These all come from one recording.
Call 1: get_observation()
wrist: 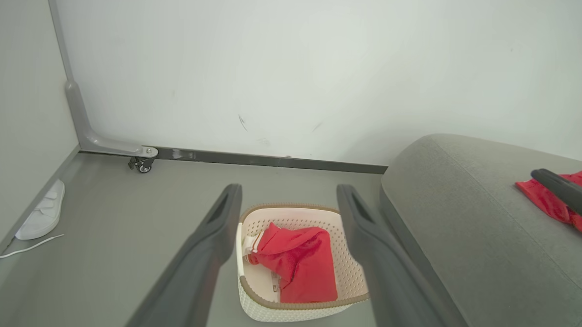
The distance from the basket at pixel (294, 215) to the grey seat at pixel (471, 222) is 390 mm.
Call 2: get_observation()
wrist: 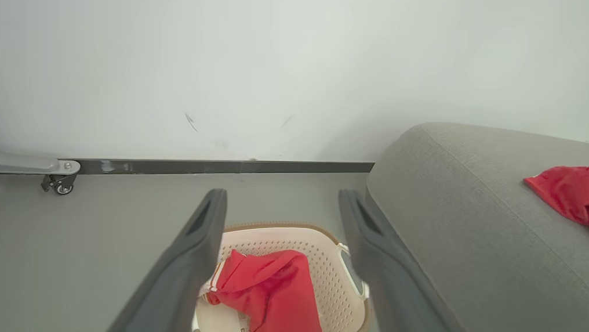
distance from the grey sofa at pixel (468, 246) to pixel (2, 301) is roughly 818 mm
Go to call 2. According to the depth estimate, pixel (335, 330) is 519 mm from the camera.
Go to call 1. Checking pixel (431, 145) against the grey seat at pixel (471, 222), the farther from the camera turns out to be pixel (431, 145).
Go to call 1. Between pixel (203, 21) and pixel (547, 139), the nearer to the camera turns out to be pixel (203, 21).
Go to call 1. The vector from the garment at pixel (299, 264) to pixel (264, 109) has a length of 468 mm.
